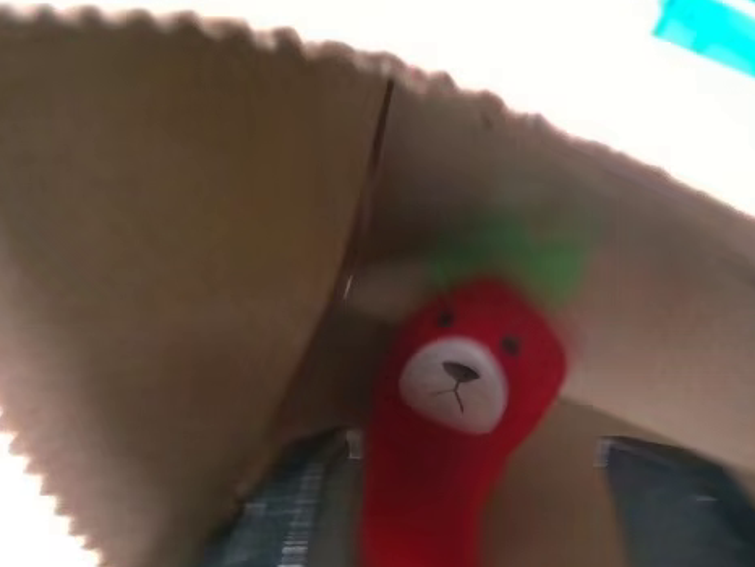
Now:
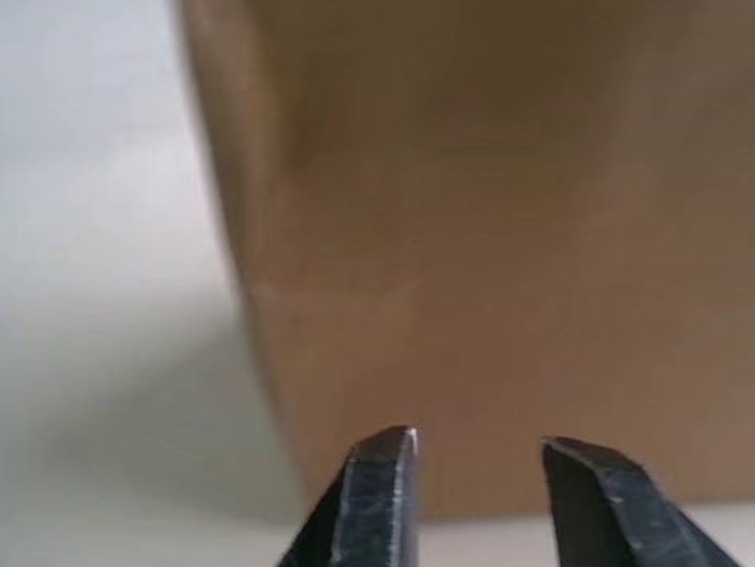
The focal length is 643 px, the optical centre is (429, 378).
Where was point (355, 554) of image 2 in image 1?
on the gripper
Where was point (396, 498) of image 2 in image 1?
on the gripper
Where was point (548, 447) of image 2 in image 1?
on the gripper
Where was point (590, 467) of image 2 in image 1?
on the gripper
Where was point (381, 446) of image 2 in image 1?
on the gripper
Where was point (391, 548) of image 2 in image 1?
on the gripper
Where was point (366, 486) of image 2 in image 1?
on the gripper
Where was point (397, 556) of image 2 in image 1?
on the gripper
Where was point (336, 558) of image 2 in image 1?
on the gripper
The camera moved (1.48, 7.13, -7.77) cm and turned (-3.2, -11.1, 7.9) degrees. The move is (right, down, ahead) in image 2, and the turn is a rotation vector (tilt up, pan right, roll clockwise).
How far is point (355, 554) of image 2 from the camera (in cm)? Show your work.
Match in image 1: it moves with the camera, so can't triangulate
Depth by eye ≈ 6.5 cm
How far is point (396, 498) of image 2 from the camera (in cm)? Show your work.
Match in image 1: it moves with the camera, so can't triangulate
Depth by eye ≈ 7.3 cm
